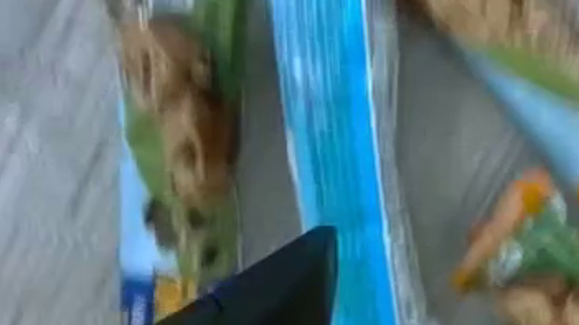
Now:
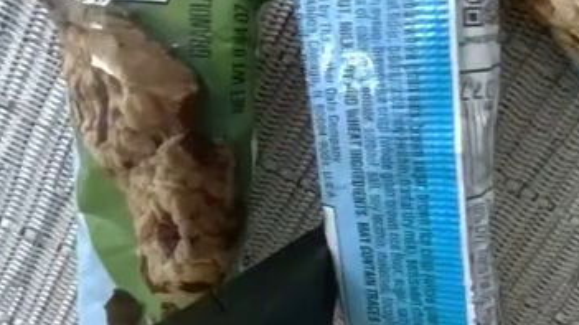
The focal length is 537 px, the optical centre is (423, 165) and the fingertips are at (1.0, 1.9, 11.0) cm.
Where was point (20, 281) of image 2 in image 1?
[71, 206]
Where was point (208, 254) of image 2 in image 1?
[216, 168]
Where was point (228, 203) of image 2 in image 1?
[228, 138]
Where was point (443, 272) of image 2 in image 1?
[363, 169]
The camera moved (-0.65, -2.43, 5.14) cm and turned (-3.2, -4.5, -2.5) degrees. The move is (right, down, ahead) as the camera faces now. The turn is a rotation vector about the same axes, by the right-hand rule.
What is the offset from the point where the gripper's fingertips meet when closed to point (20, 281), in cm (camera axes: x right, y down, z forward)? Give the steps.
Match in image 1: (71, 206)
Lens distortion: small
With the camera's turn undone = (71, 206) rotated by (3.2, 4.5, 2.5) degrees = (128, 161)
Parallax in y = 161 - 281 = -120 px
Pixels from centre = 161 - 165 = -4 px
Depth = (focal length × move down - pixels from centre × move ahead) / parallax = (537 × (-2.43) - (-4) × 5.14) / (-120) = (-1304.91 - (-20.56)) / (-120) = -1284.35 / (-120) = 10.7 cm
Right of the camera = (x - centre x) × depth / focal length = (20 - 423) × 10.7 / 537 = -8.0 cm
Down from the camera = (y - centre y) × depth / focal length = (281 - 165) × 10.7 / 537 = 2.3 cm
Offset = (right, down, depth) - fingertips = (-8.0, 2.3, 10.7) - (1.0, 1.9, 11.0) = (-9.0, 0.4, -0.3) cm
Is that point where the fingertips would close? no
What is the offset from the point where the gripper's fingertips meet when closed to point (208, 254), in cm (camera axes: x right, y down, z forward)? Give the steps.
Match in image 1: (216, 168)
Lens distortion: small
With the camera's turn undone = (216, 168) rotated by (3.2, 4.5, 2.5) degrees = (264, 130)
Parallax in y = 130 - 254 = -124 px
Pixels from centre = 130 - 165 = -35 px
Depth = (focal length × move down - pixels from centre × move ahead) / parallax = (537 × (-2.43) - (-35) × 5.14) / (-124) = (-1304.91 - (-179.9)) / (-124) = -1125.01 / (-124) = 9.1 cm
Right of the camera = (x - centre x) × depth / focal length = (208 - 423) × 9.1 / 537 = -3.6 cm
Down from the camera = (y - centre y) × depth / focal length = (254 - 165) × 9.1 / 537 = 1.5 cm
Offset = (right, down, depth) - fingertips = (-3.6, 1.5, 9.1) - (1.0, 1.9, 11.0) = (-4.6, -0.4, -1.9) cm
Is that point where the fingertips would close? maybe
